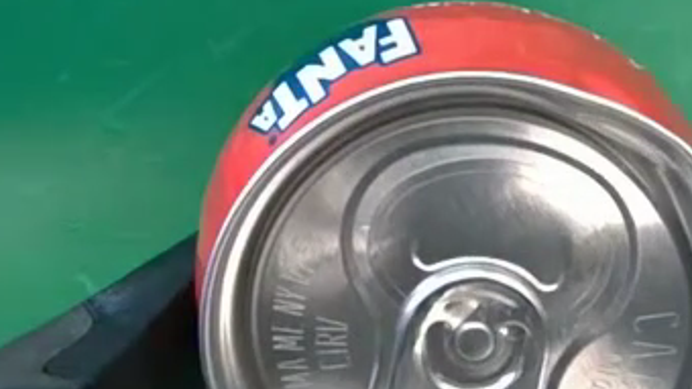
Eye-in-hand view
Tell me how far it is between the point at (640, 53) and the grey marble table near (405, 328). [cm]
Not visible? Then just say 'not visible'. not visible
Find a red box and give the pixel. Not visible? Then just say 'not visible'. not visible
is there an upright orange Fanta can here Yes
